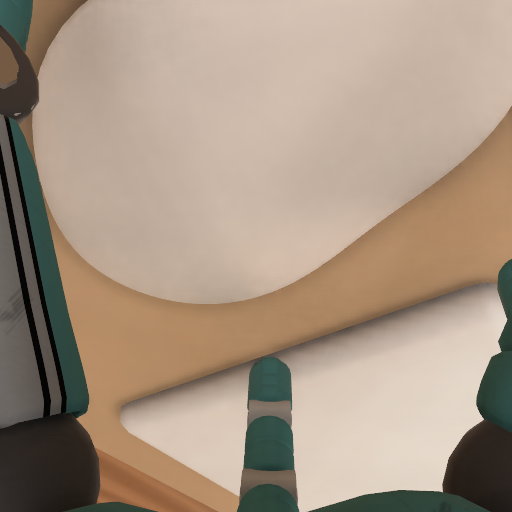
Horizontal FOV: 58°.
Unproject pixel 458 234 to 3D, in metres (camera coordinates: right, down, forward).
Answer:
(0.086, -0.009, 0.197)

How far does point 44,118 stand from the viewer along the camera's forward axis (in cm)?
15.0

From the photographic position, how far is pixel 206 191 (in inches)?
6.07

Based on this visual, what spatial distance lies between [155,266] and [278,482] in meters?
0.09

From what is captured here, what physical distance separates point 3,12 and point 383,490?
1.260ft

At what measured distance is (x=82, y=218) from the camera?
172 mm

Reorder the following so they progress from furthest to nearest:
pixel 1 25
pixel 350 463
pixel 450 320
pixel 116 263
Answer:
pixel 350 463, pixel 450 320, pixel 116 263, pixel 1 25

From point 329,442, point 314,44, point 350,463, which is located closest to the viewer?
point 314,44

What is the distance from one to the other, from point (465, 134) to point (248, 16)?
7.6 cm

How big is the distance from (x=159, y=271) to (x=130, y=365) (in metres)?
0.11

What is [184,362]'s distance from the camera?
272 millimetres

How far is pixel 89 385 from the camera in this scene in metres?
0.29

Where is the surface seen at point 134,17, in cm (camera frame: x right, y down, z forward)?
(-3.3, -6.5, 12.7)

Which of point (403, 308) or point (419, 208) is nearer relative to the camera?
point (419, 208)

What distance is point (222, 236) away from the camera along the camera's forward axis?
0.17 m

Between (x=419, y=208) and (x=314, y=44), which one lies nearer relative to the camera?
(x=314, y=44)

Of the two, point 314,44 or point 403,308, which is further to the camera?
point 403,308

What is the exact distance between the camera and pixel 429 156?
0.15 m

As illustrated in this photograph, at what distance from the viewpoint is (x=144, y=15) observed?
0.13m

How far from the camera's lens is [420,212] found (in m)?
0.19

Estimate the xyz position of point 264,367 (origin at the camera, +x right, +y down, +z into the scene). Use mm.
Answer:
(4, 47, 194)

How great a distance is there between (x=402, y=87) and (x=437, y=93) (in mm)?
11

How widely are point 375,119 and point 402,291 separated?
10.8 cm
